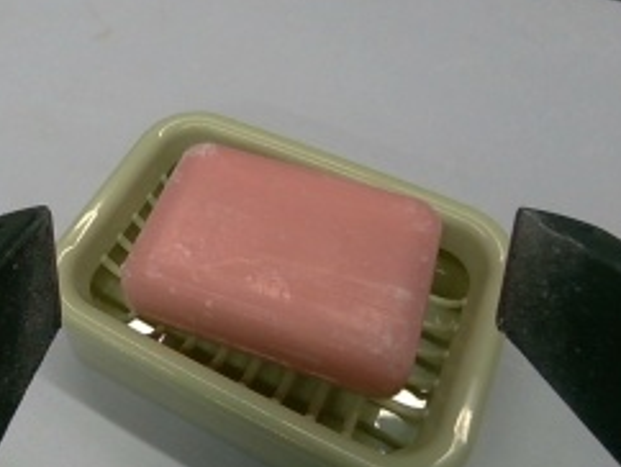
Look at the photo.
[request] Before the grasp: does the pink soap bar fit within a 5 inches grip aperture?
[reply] yes
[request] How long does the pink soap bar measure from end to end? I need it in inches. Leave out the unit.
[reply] 3
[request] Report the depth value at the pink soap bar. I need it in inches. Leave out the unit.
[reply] 6
